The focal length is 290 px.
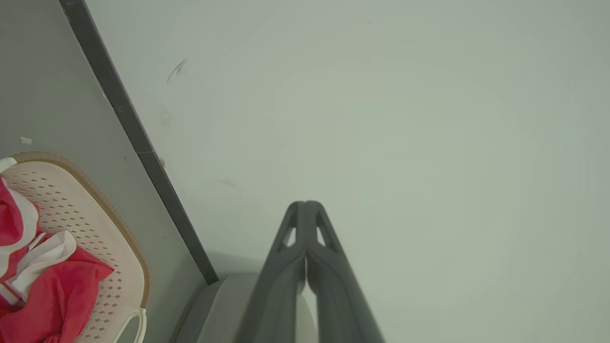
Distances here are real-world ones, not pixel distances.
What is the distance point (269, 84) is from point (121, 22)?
0.270 metres

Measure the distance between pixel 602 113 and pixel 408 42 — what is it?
0.349 m

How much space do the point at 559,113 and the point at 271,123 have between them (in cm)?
50.1

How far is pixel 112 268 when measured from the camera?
419mm

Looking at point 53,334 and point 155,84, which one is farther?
point 155,84

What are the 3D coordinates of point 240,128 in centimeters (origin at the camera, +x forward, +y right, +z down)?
(56.7, -12.8, -8.5)

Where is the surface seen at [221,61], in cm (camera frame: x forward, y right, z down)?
(49.2, -14.4, -19.2)

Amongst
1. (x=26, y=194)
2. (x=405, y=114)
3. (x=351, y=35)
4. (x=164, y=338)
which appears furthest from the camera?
(x=164, y=338)

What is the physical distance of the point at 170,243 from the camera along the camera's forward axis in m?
0.726

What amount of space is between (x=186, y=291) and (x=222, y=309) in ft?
0.590

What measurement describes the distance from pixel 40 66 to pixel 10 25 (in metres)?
0.064

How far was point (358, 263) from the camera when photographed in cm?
75.9

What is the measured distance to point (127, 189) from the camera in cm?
58.9

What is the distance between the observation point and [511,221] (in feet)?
1.998

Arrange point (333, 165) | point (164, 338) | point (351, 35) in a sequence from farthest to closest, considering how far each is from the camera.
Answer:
point (164, 338) > point (333, 165) > point (351, 35)

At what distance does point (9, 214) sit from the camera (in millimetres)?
294

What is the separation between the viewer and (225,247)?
800 millimetres

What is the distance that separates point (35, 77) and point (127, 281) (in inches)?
13.30

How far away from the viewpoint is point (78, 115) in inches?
19.25

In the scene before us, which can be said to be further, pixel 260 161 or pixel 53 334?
pixel 260 161

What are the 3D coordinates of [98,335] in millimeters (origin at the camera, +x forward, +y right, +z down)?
(387, -287, 229)

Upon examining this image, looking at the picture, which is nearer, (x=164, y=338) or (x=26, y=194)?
(x=26, y=194)

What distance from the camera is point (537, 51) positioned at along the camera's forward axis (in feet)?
1.338
